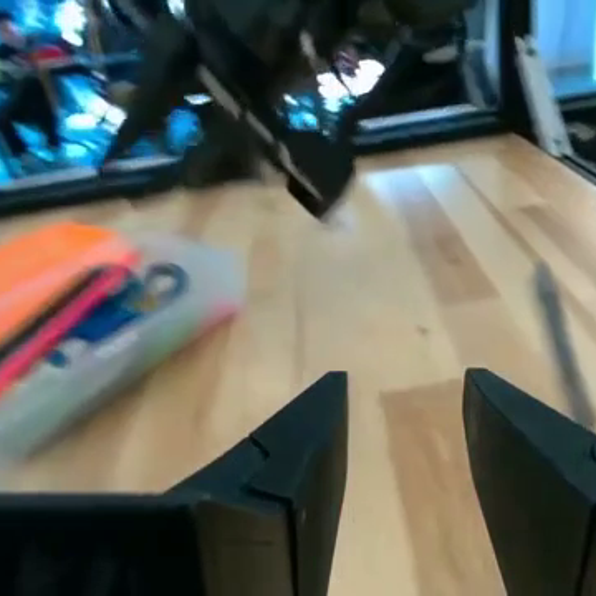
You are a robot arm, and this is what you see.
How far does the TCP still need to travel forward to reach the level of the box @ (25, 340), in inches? About 7.9 in
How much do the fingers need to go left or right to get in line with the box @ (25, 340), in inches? Left by 8.5 in
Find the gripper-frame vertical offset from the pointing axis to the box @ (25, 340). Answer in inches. Down by 3.0 in
